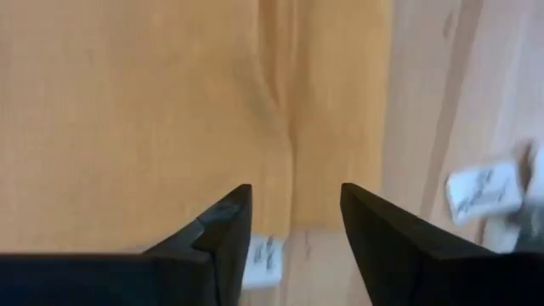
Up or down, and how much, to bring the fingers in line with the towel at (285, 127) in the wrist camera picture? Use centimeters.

up 1.2 centimetres

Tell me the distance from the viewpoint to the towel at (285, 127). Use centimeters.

16.4 centimetres

